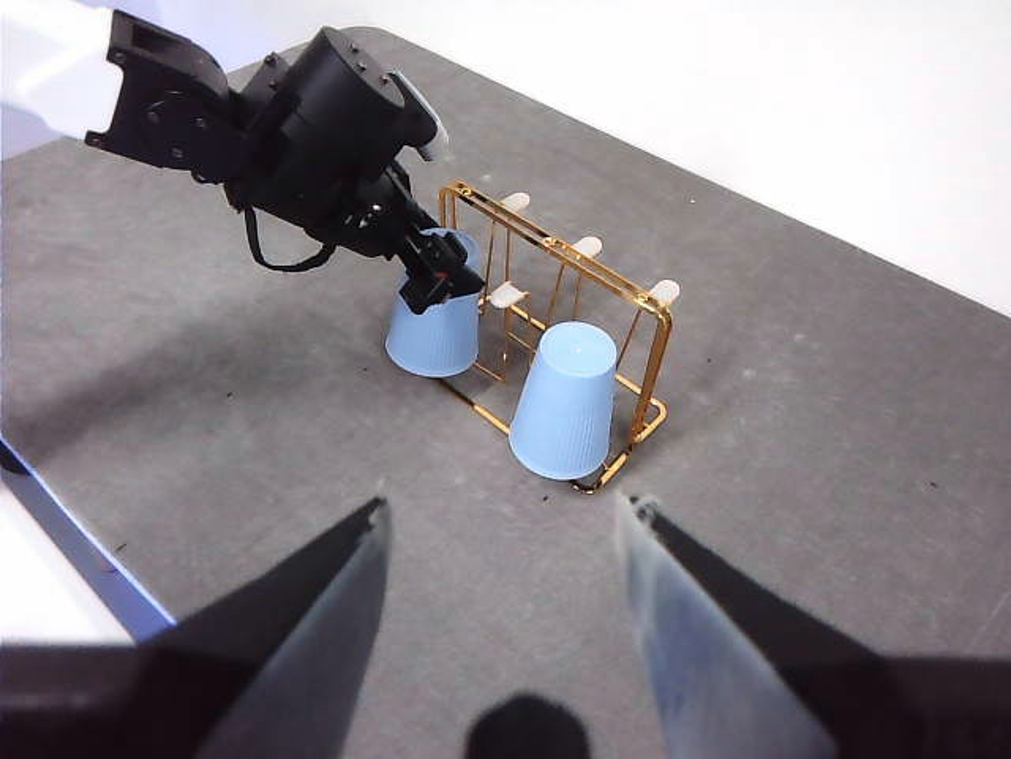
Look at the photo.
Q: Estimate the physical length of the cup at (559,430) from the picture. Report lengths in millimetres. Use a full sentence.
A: The longest visible dimension of the cup at (559,430) is 126 mm.
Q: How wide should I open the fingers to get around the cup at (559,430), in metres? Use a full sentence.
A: The physical width of the cup at (559,430) comes out to 0.07 m.
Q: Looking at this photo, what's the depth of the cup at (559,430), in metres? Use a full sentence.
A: In this image, the depth of the cup at (559,430) is roughly 0.52 m.
